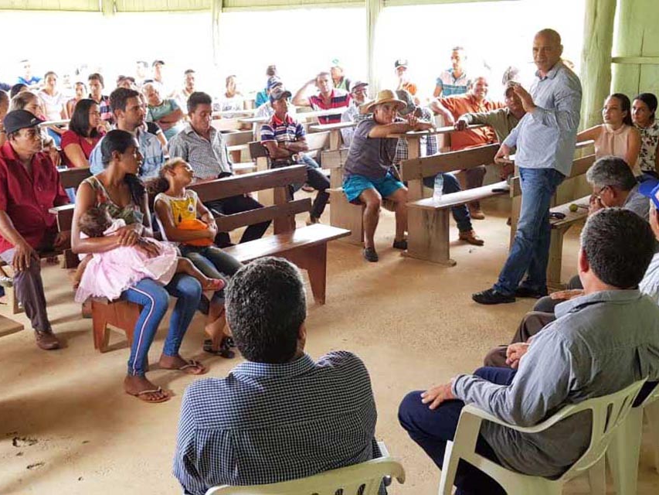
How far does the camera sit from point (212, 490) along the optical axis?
4.99 feet

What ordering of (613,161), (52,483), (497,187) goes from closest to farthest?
(52,483) < (613,161) < (497,187)

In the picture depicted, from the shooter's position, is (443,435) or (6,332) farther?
(6,332)

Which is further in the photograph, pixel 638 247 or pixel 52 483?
pixel 52 483

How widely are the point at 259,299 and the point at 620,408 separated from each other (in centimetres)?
106

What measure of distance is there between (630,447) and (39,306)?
2.97 meters

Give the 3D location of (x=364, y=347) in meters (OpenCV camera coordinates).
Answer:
(0.19, 0.54, 3.97)

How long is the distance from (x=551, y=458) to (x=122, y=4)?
12.1 metres

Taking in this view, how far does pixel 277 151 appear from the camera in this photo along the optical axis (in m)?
6.35

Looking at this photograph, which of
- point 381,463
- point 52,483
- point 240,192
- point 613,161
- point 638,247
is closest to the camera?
point 381,463

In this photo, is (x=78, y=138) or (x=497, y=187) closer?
(x=78, y=138)

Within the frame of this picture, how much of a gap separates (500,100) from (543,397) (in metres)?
6.08

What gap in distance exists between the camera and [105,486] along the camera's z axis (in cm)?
270

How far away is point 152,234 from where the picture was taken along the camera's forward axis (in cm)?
375

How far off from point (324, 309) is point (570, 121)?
1.83 metres

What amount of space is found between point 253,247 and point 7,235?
4.44 ft

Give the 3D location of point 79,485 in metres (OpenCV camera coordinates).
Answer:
(-0.92, 0.87, 2.71)

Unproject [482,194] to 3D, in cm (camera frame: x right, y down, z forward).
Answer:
(118, -41, 571)

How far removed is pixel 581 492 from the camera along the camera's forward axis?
2.65m

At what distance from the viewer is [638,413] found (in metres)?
2.43

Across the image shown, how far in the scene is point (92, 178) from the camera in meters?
3.57

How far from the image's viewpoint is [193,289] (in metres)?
3.59

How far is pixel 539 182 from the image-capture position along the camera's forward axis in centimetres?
440
